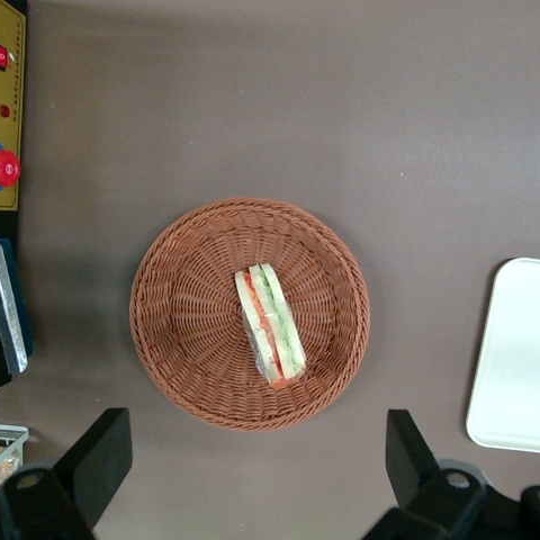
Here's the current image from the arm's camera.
If the left and right halves of the photo were swapped, would the part of the basket at pixel (x=185, y=309) end up in the right half?
yes
If the robot collected items in top-down order as shown in the photo, which of the red button at pixel (x=2, y=168) or the sandwich at pixel (x=270, y=325) would be collected later?
the sandwich
If claim one is that the basket at pixel (x=185, y=309) is narrower than the red button at pixel (x=2, y=168) and claim two is that the basket at pixel (x=185, y=309) is wider than the red button at pixel (x=2, y=168), which is mistaken, claim one or claim two?
claim one
Which piece, right or left, would the sandwich at pixel (x=270, y=325) land in if the picture were sliced top to bottom at a point between the sandwich at pixel (x=270, y=325) and the red button at pixel (x=2, y=168)?
right
Excluding the object nearer the left edge of the view, which one remains, the red button at pixel (x=2, y=168) or the sandwich at pixel (x=270, y=325)?
the sandwich
